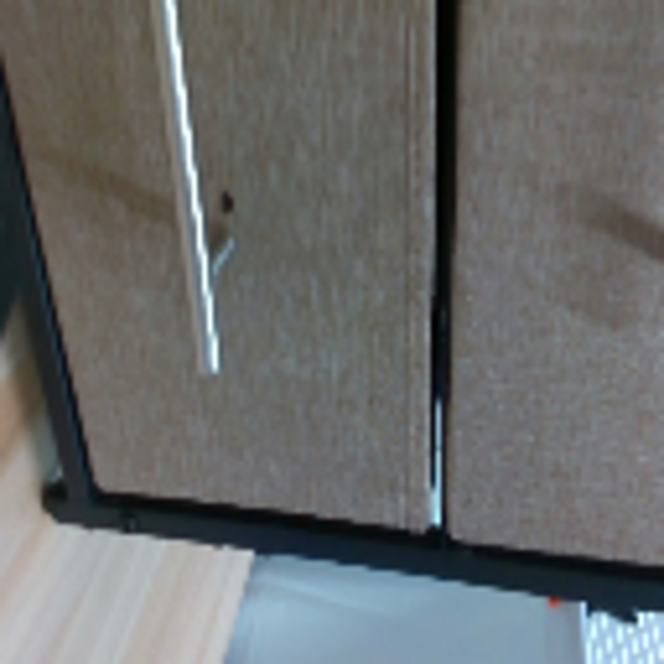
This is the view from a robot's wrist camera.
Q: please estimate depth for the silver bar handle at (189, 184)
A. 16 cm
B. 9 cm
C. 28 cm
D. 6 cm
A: C.
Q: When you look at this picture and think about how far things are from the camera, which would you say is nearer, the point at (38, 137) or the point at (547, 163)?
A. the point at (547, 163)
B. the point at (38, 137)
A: A.
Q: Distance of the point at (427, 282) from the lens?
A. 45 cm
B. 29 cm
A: B.
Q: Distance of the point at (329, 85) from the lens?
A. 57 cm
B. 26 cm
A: B.
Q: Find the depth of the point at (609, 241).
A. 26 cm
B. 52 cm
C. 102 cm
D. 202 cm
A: A.
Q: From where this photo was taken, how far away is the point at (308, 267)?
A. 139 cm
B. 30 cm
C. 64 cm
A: B.
